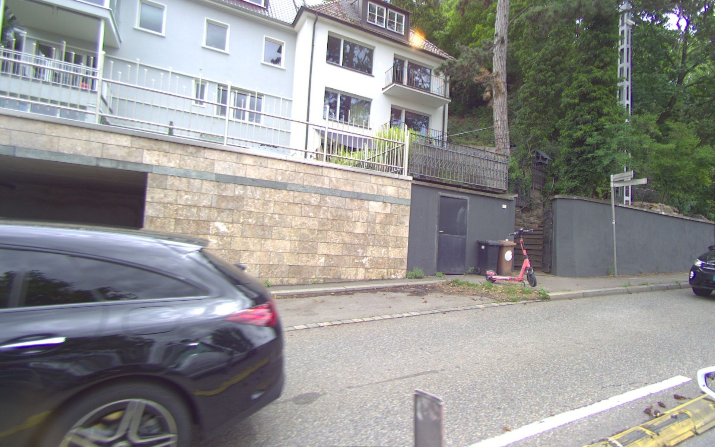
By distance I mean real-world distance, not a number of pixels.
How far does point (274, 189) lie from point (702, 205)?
65.0ft

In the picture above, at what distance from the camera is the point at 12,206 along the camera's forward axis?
11.7 metres

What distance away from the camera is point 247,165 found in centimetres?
742

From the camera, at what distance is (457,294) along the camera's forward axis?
740 centimetres

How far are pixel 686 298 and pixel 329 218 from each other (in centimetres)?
797

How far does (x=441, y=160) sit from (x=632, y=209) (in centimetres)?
681

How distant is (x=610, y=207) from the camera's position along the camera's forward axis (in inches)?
429

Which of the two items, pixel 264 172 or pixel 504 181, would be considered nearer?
pixel 264 172

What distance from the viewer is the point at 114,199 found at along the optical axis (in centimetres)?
1288

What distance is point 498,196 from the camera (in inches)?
413

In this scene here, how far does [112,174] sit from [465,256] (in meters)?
8.65

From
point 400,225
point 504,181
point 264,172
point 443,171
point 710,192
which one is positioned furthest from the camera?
point 710,192

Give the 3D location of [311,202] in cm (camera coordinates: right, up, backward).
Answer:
(-106, 50, -799)

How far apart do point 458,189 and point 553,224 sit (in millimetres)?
3050

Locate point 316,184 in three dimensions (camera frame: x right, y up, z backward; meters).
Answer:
(-0.97, 0.89, -8.05)

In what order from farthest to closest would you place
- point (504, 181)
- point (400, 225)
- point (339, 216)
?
point (504, 181) → point (400, 225) → point (339, 216)

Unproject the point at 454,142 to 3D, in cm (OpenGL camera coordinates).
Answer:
(256, 220, -1000)

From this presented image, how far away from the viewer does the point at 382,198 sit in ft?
28.8

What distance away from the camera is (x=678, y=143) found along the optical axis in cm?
1474

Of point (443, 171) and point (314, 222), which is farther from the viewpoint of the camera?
point (443, 171)

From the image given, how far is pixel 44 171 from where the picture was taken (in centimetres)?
805

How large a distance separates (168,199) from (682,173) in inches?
712

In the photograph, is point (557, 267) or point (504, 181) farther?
point (504, 181)
